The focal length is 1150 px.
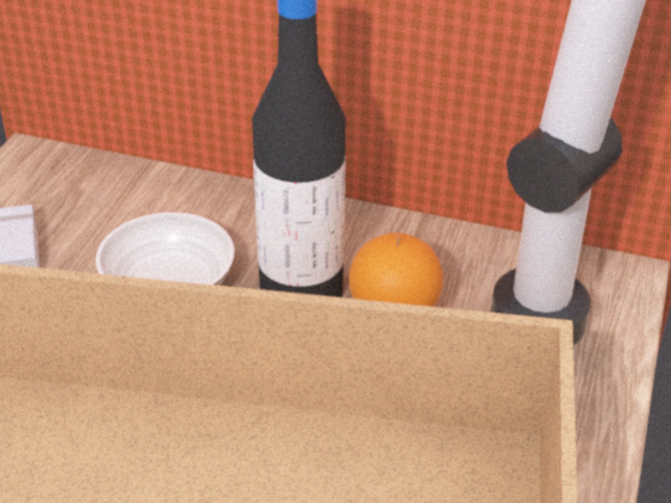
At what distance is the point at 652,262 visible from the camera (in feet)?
3.558

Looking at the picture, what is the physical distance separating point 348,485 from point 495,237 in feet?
1.113

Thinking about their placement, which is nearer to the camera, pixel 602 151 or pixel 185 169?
pixel 602 151

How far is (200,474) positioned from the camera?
881 millimetres

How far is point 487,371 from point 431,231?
26.7 cm

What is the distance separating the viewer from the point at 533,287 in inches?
38.04

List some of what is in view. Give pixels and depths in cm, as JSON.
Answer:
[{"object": "bottle", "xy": [300, 166], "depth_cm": 91.4}, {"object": "bowl", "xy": [168, 250], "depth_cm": 108.0}]

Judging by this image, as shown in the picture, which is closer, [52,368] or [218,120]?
[52,368]

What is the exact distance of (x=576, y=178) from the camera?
0.863 meters

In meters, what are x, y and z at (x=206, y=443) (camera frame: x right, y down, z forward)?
(-0.102, 0.151, 0.905)

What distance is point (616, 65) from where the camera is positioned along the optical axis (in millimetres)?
821

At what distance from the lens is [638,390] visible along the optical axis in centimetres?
95.6

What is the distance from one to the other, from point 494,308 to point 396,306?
0.169m

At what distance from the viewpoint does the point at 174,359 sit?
3.011ft

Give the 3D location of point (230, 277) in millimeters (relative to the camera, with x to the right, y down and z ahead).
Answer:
(-97, 24, 1063)

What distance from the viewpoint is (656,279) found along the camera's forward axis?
106.6cm

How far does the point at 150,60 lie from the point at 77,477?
0.439 metres

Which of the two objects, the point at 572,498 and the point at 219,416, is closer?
the point at 572,498
